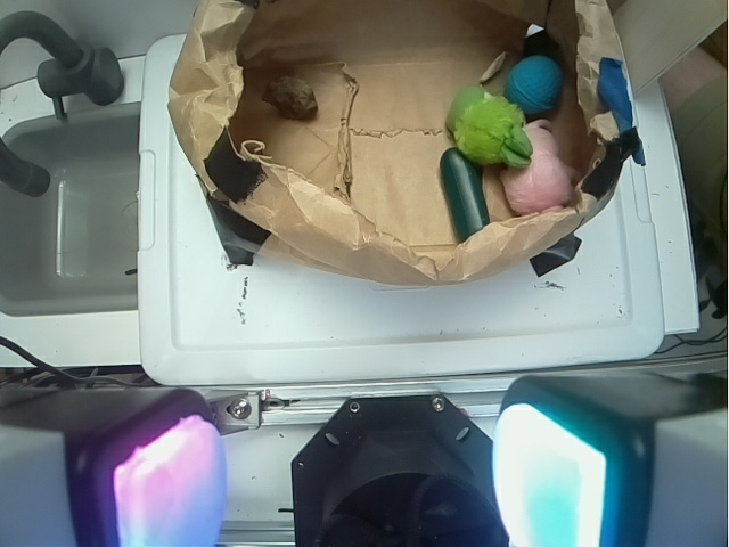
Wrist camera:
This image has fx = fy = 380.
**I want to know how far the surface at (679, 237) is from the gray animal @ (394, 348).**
I don't see the gray animal anywhere in the frame.

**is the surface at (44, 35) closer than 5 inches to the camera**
nope

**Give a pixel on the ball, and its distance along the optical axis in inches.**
(535, 83), 10.2 inches

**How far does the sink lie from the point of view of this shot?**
12.8 inches

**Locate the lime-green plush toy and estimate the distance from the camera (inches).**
(490, 127), 9.5 inches

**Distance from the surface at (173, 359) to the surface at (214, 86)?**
7.8 inches

